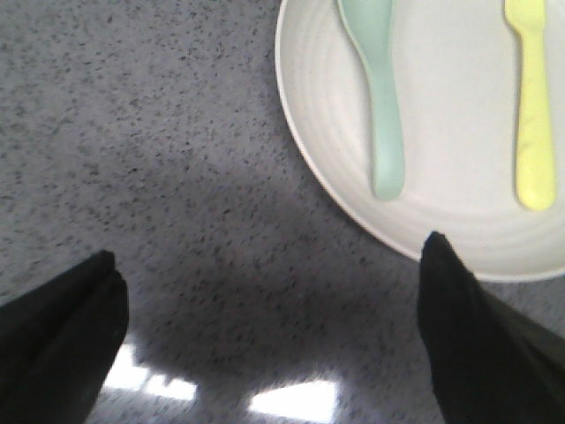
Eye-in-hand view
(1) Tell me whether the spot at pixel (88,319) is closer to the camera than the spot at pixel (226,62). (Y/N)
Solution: Y.
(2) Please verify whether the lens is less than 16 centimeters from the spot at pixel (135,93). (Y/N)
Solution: N.
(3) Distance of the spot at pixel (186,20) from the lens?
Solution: 25.7 centimeters.
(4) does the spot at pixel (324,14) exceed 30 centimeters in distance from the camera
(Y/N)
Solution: N.
